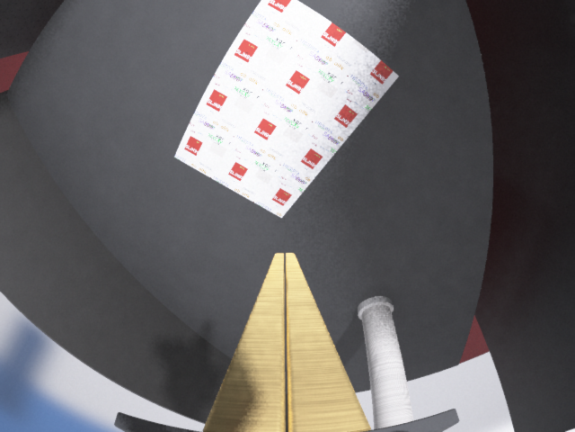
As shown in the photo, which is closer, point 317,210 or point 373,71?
point 373,71

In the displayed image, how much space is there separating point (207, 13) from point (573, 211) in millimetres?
733

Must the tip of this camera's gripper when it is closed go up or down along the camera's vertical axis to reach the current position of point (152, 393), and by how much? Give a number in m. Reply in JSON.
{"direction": "down", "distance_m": 0.415}

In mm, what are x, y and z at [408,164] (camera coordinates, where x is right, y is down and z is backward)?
(193, -83, -379)

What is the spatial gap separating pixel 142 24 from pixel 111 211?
0.37 meters

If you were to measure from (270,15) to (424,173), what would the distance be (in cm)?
33.3

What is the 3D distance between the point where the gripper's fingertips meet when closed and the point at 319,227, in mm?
315

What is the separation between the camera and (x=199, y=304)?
625mm

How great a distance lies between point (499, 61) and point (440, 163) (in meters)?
0.35

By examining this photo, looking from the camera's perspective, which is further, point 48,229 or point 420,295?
point 420,295

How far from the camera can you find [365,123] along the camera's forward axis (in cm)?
34.7

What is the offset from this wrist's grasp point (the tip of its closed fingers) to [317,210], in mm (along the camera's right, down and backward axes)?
(53, -34, -289)

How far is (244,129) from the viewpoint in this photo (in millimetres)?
361

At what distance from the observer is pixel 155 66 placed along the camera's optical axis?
303 millimetres

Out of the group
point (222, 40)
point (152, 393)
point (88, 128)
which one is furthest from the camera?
point (152, 393)

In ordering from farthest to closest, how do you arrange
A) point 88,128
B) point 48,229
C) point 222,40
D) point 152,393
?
point 152,393, point 48,229, point 88,128, point 222,40

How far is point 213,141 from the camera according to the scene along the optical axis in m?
0.37

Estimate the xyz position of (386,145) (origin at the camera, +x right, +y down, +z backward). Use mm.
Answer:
(150, -107, -364)

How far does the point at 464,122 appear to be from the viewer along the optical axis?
1.075 feet

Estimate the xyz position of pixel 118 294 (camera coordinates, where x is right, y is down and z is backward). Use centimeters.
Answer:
(-40.9, 19.0, -51.5)

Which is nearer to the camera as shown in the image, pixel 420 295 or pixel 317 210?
pixel 317 210

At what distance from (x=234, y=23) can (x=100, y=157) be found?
0.34 meters

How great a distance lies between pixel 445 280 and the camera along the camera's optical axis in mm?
538

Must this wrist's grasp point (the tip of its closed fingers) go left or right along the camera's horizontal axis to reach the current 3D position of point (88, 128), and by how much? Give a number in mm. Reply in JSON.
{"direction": "left", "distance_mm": 359}

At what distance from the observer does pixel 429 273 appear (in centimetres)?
52.3

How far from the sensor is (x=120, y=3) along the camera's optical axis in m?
0.24

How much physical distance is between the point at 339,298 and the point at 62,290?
0.62m
